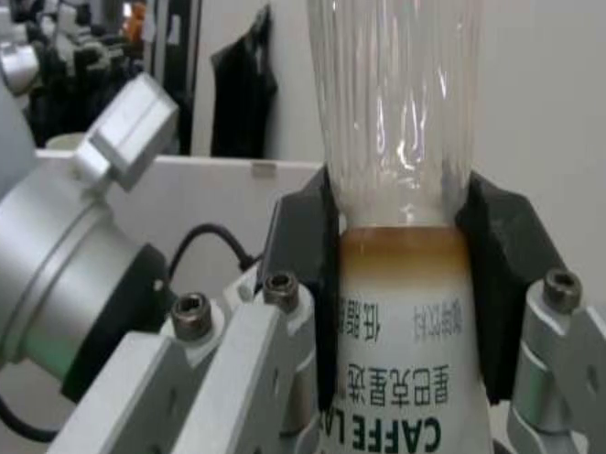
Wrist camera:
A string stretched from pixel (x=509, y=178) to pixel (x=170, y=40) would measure 1.96 m.
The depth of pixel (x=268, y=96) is 1.17 m.
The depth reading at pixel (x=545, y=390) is 0.09 m.
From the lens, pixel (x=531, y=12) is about 0.51 m away.
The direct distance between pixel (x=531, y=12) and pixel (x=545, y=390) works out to 0.53 m.
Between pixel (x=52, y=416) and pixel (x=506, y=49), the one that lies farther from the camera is pixel (x=52, y=416).
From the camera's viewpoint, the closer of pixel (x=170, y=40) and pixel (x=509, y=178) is pixel (x=509, y=178).
